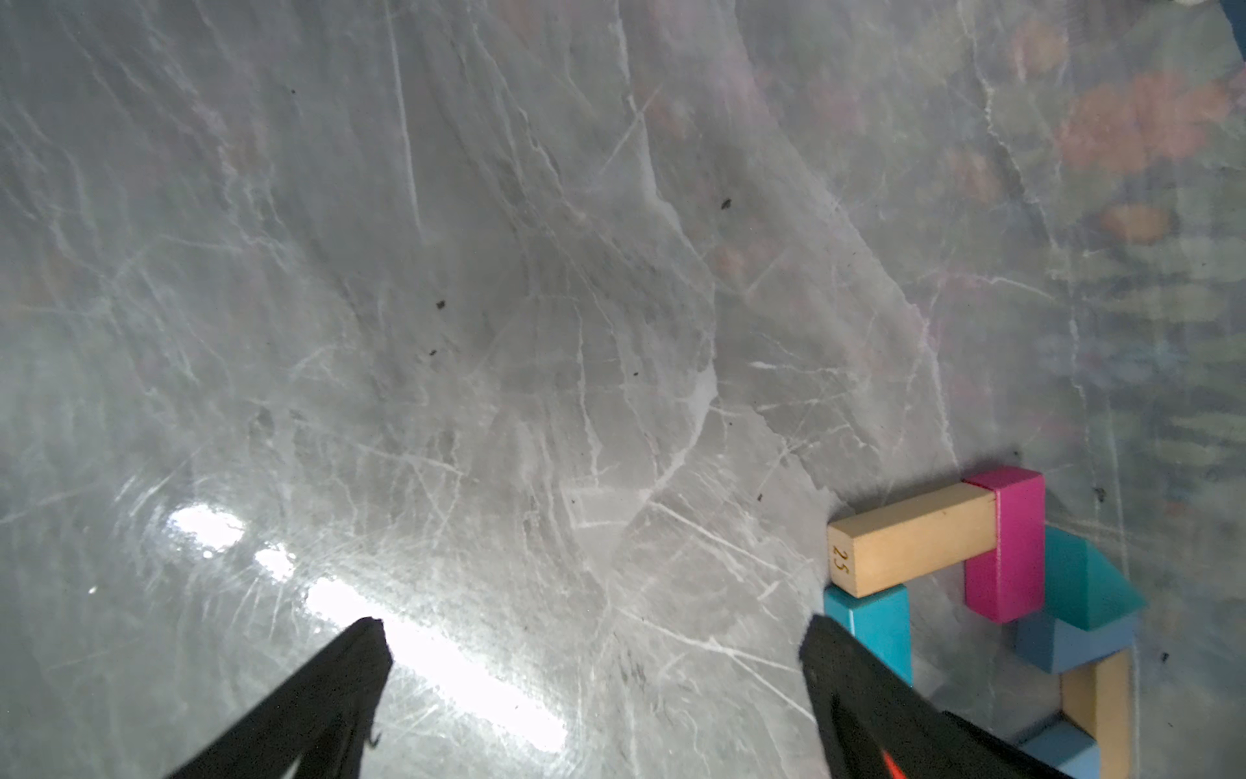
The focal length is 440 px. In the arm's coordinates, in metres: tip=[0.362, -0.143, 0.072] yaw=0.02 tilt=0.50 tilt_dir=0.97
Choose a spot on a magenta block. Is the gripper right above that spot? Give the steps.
Magenta block: at (1006, 572)
Going straight down, the gripper lands at: (556, 533)
Offset right in the picture ≈ 0.197 m
Offset up in the picture ≈ -0.033 m
Picture right, in the arm's axes = (cos(yaw), sin(yaw)) = (cos(0.02), sin(0.02)) = (1.000, 0.020)
Picture up, in the arm's axes = (-sin(yaw), cos(yaw)) = (-0.020, 1.000)
Move = offset right * picture right + offset up * picture up = 0.197 * (1.000, 0.020) + (-0.033) * (-0.020, 1.000) = (0.198, -0.029) m
New position = tip + move = (0.362, -0.143) + (0.198, -0.029) = (0.560, -0.172) m
Length of the move = sqrt(0.198^2 + (-0.029)^2) = 0.200 m
Lined up (within 0.02 m)? 0.200 >= 0.02, so no
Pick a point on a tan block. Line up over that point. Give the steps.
Tan block: at (915, 537)
Going straight down, the gripper lands at: (556, 533)
Offset right in the picture ≈ 0.145 m
Offset up in the picture ≈ -0.013 m
Picture right, in the arm's axes = (cos(yaw), sin(yaw)) = (cos(0.02), sin(0.02)) = (1.000, 0.020)
Picture up, in the arm's axes = (-sin(yaw), cos(yaw)) = (-0.020, 1.000)
Move = offset right * picture right + offset up * picture up = 0.145 * (1.000, 0.020) + (-0.013) * (-0.020, 1.000) = (0.145, -0.010) m
New position = tip + move = (0.362, -0.143) + (0.145, -0.010) = (0.507, -0.153) m
Length of the move = sqrt(0.145^2 + (-0.010)^2) = 0.145 m
Lined up to begin with (within 0.02 m)? 0.145 >= 0.02, so no
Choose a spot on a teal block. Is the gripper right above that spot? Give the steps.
Teal block: at (1092, 596)
Going straight down, the gripper lands at: (556, 533)
Offset right in the picture ≈ 0.226 m
Offset up in the picture ≈ -0.041 m
Picture right, in the arm's axes = (cos(yaw), sin(yaw)) = (cos(0.02), sin(0.02)) = (1.000, 0.020)
Picture up, in the arm's axes = (-sin(yaw), cos(yaw)) = (-0.020, 1.000)
Move = offset right * picture right + offset up * picture up = 0.226 * (1.000, 0.020) + (-0.041) * (-0.020, 1.000) = (0.227, -0.036) m
New position = tip + move = (0.362, -0.143) + (0.227, -0.036) = (0.589, -0.179) m
Length of the move = sqrt(0.227^2 + (-0.036)^2) = 0.230 m
Lined up (within 0.02 m)? 0.230 >= 0.02, so no
